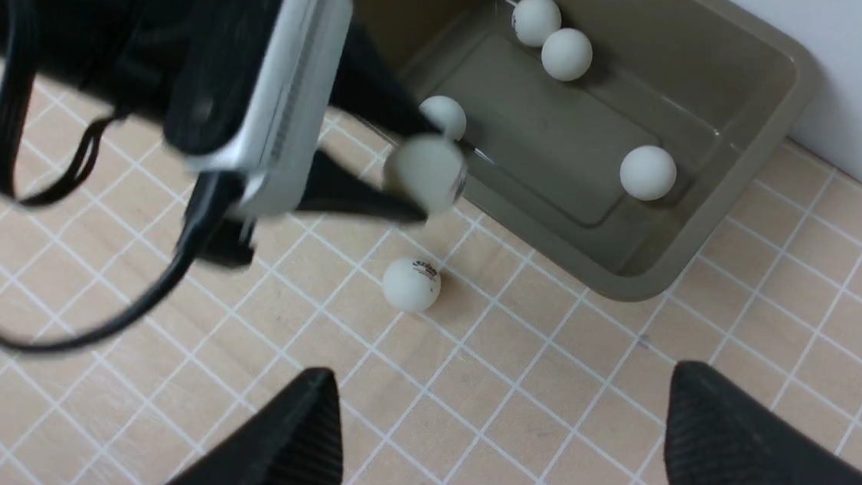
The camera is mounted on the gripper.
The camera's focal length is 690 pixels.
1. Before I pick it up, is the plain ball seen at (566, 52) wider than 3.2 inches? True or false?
false
